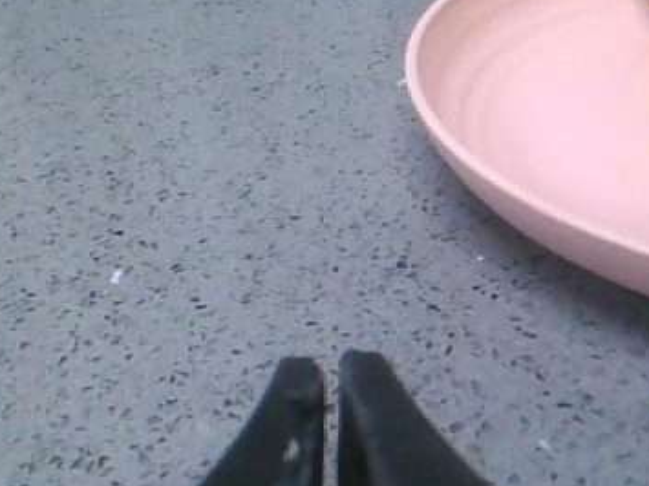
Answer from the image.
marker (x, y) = Not visible
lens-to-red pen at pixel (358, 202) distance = No red pen visible
the plate at pixel (562, 116) depth value = 26.4cm
